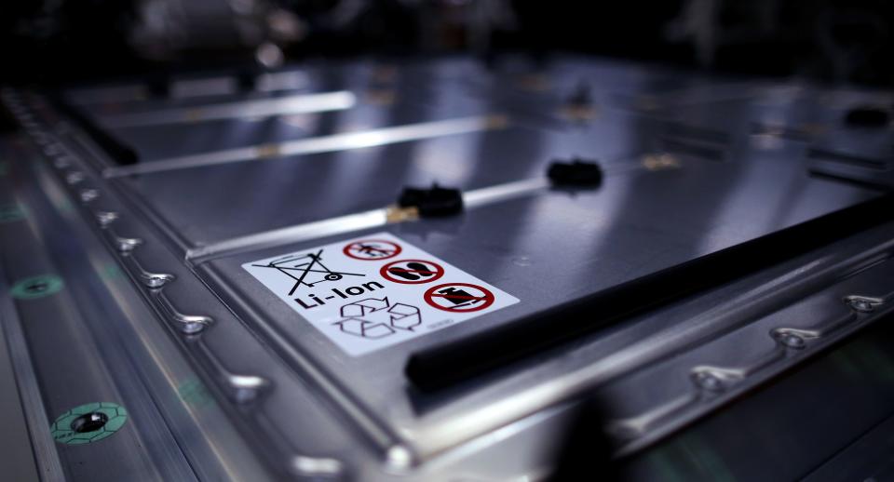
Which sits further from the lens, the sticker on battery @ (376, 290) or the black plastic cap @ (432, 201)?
The black plastic cap

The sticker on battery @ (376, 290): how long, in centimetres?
14.6 centimetres

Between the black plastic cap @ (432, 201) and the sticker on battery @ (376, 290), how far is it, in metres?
0.135 metres

